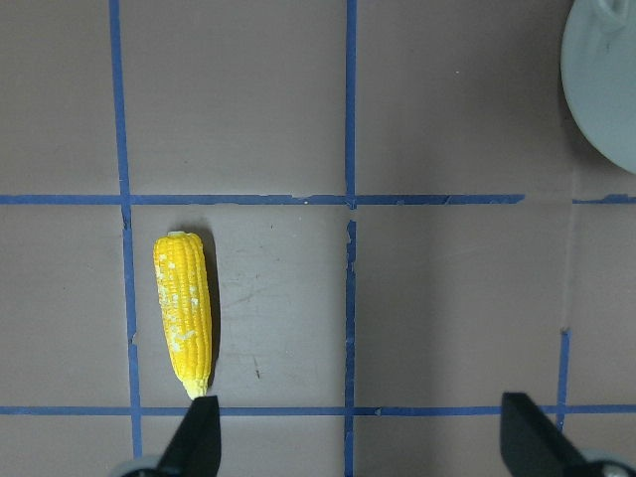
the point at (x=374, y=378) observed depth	52 centimeters
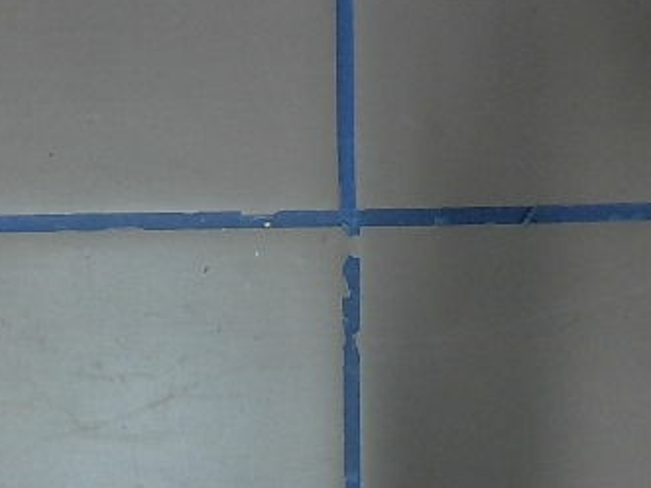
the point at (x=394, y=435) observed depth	54 centimeters
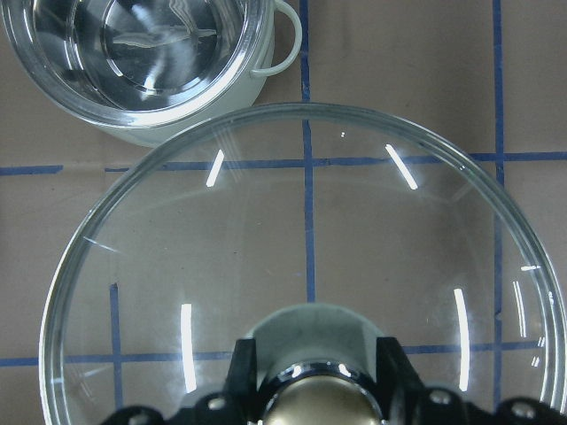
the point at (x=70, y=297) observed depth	19 centimeters
